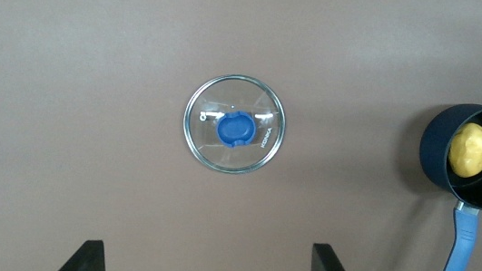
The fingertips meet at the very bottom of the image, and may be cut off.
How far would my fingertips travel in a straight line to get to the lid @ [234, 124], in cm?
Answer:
Measured at the fingertips, my distance to the lid @ [234, 124] is 40.6 centimeters.
